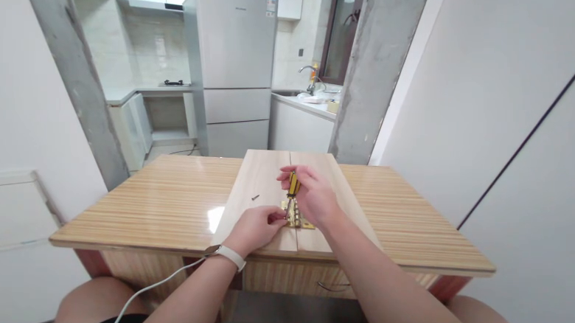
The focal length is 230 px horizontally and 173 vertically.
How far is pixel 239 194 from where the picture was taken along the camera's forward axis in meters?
0.61

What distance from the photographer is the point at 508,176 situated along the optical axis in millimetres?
680

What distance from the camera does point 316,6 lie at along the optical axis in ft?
6.32

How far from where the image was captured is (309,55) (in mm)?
2207

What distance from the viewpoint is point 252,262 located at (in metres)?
0.48

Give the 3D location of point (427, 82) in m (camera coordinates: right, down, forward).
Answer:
(0.444, -0.337, 0.752)

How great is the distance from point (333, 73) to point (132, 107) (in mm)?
1855

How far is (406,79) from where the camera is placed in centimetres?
77.5

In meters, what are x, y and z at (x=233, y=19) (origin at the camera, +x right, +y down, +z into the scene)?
(-0.339, -1.190, 1.337)

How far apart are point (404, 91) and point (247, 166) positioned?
0.63 meters

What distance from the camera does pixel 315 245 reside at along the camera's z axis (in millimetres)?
475

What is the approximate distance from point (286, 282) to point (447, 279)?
32.9cm

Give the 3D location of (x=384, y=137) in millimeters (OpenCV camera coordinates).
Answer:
(372, -129, 920)

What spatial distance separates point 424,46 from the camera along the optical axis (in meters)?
0.71

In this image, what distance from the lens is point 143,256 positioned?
492mm

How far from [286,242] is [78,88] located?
66.0 cm
